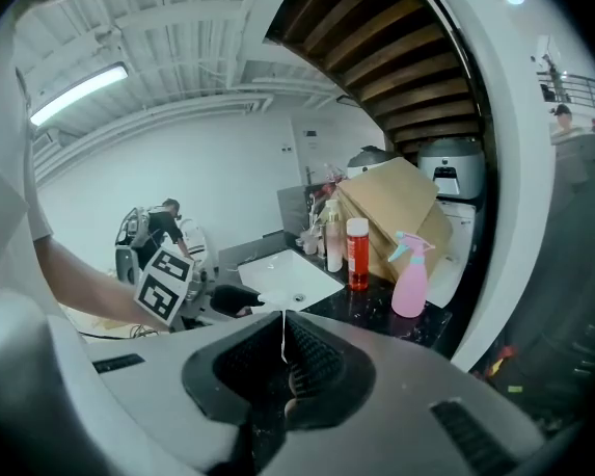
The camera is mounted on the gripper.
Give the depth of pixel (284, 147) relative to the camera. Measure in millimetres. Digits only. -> 2471
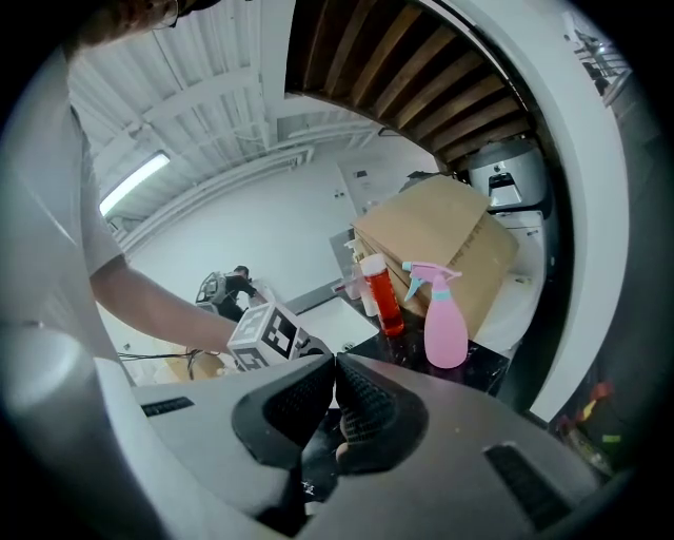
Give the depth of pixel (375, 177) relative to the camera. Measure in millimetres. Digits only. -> 2772
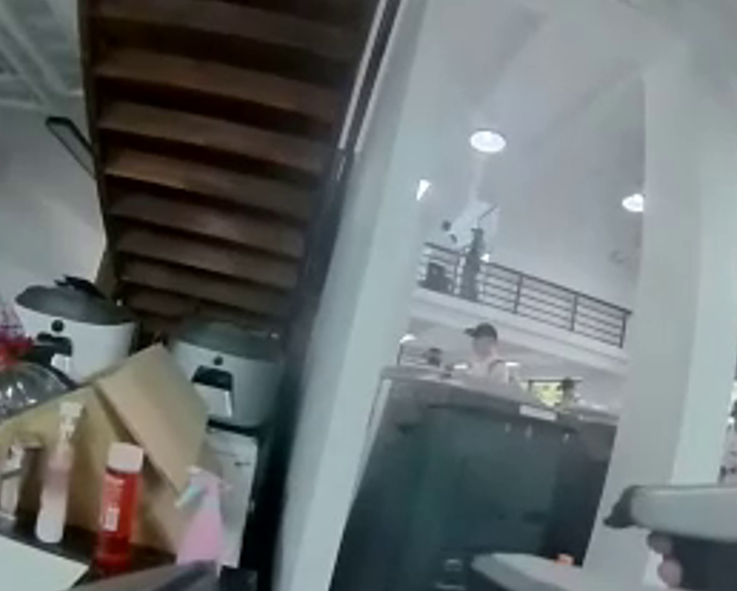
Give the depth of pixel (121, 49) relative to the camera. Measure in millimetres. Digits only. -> 1750
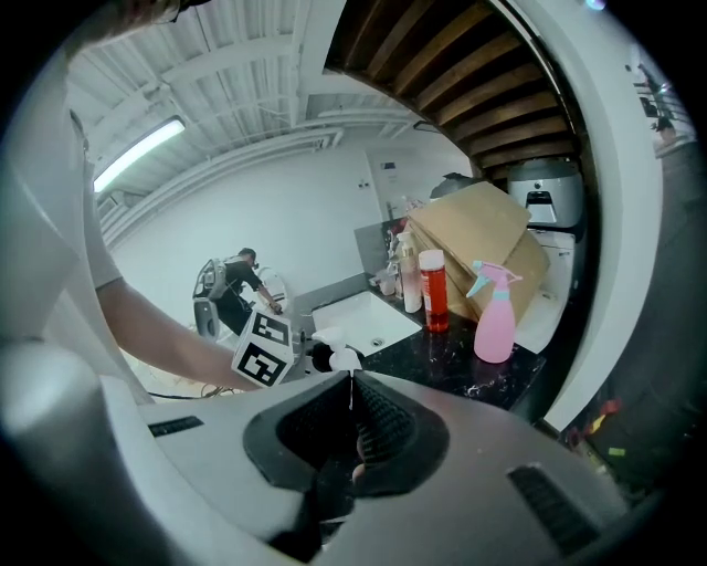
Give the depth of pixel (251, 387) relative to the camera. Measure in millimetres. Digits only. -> 199
